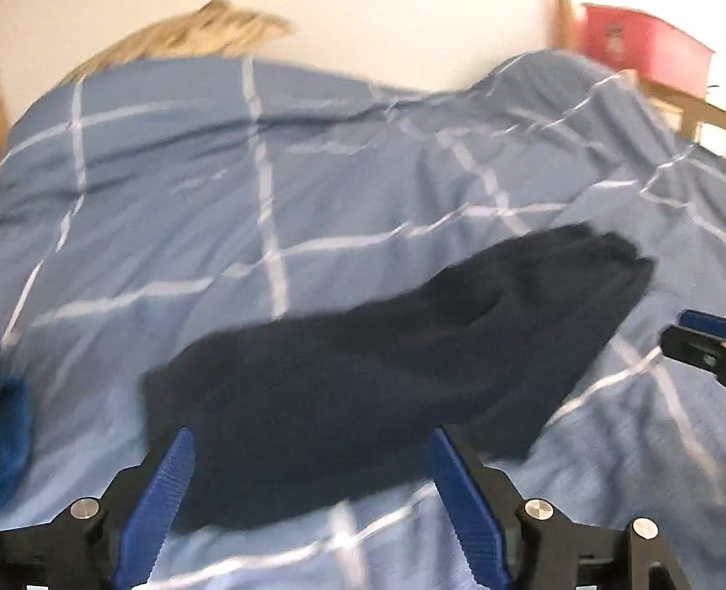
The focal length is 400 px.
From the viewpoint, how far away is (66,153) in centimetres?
55.2

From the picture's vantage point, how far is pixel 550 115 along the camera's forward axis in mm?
812

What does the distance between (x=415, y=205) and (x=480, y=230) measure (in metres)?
0.086

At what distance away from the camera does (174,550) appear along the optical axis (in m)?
0.182

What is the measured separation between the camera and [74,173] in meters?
0.568

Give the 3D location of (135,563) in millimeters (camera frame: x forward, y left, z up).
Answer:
(57, 44, -53)

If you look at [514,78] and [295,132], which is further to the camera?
[514,78]

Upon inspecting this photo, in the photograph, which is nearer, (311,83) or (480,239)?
(480,239)

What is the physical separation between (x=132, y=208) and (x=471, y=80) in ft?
3.552

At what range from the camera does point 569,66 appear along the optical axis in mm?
878

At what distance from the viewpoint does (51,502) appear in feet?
0.620

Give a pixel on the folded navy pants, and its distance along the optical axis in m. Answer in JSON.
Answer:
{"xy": [381, 378], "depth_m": 0.270}

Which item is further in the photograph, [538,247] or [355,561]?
[538,247]

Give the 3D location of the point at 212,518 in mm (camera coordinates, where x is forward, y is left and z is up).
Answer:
(187, 81, -124)

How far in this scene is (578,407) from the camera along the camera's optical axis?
0.260m

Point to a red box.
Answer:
[642, 46]

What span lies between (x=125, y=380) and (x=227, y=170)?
402mm

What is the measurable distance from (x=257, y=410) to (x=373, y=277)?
0.195m

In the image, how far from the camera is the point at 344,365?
0.909ft

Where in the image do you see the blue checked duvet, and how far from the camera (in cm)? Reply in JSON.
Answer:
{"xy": [250, 196], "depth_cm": 49.4}
